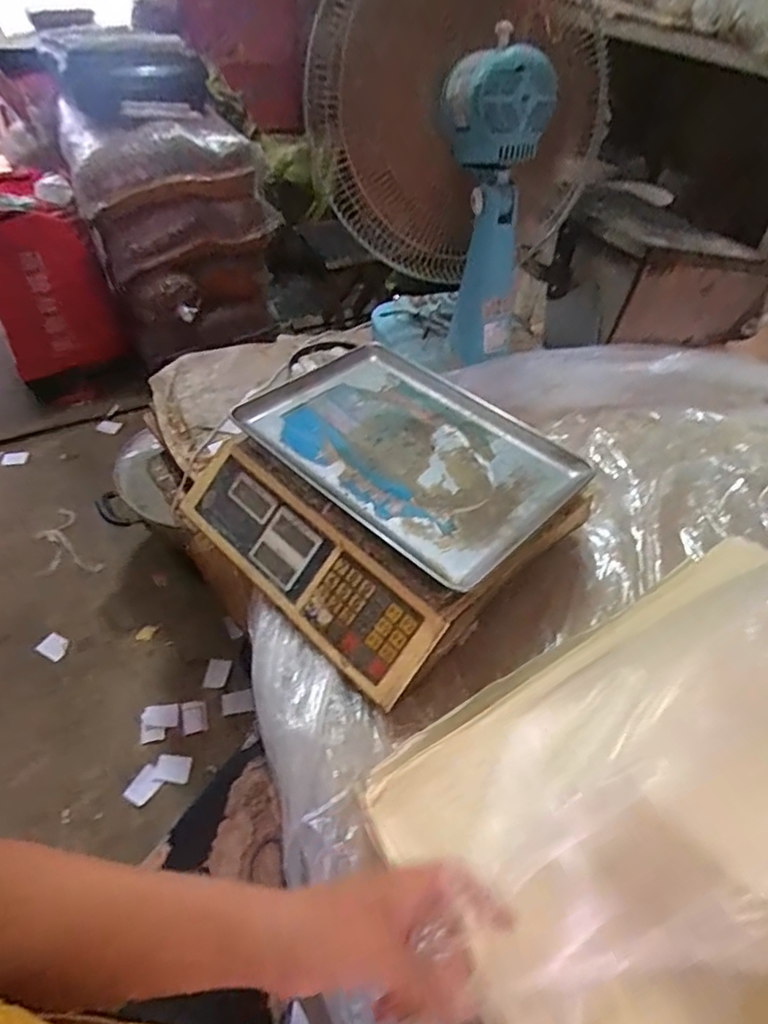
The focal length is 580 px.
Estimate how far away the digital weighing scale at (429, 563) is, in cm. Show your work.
Endpoints: (240, 403), (472, 629)
Physical span ≈ 35.5 cm
Span in the image = √((472 - 240)² + (629 - 403)²) = 324 px
Distance from the camera = focal length · physical span / span in the image = 580 · 35.5 / 324 = 63.5 cm
